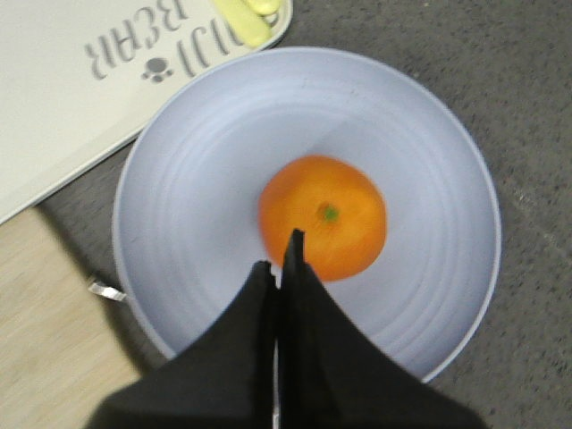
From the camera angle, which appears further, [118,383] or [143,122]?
[143,122]

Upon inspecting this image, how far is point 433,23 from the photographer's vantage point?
0.32 meters

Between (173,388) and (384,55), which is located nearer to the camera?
(173,388)

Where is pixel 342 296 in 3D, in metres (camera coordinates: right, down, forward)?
(0.035, 0.063, 0.272)

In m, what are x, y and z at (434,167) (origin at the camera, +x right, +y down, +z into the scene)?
(0.094, -0.017, 0.280)

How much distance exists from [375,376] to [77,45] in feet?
1.06

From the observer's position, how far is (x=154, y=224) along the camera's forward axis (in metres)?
0.27

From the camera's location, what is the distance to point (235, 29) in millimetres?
309

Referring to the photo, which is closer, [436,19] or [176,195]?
[176,195]

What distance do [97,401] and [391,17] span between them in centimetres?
31.4

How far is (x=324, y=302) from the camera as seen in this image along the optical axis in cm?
9.5

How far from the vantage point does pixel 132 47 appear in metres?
0.31

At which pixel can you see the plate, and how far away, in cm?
[197, 179], 28.5 cm

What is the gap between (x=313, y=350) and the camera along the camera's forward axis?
0.250ft

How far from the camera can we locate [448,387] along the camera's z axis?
264 millimetres

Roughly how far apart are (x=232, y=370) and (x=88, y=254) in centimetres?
24.2

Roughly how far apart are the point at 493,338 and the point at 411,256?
0.225 feet

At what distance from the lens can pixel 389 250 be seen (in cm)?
27.6
